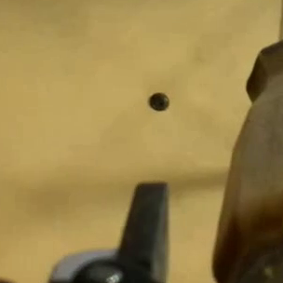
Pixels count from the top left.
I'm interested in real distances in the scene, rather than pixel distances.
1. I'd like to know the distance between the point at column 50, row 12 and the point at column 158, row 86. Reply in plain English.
They're about 9.0 centimeters apart.
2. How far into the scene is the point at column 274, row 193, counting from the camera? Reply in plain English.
Somewhere near 13.7 centimeters.
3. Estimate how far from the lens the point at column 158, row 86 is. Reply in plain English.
Estimated at 48.9 centimeters.
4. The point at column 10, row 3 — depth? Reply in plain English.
48.8 centimeters.
